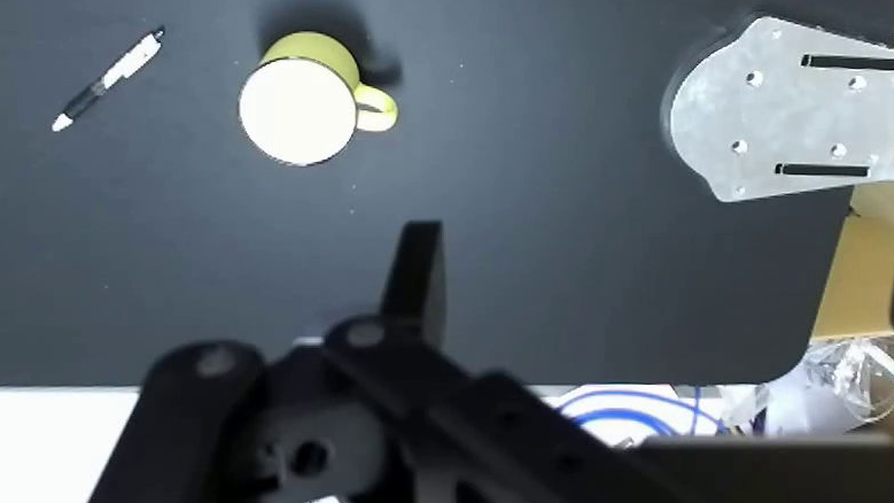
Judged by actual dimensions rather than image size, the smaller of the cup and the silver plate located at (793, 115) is the cup.
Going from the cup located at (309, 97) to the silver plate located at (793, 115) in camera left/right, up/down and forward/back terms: 42.8 cm right, 0.9 cm down and 12.5 cm forward.
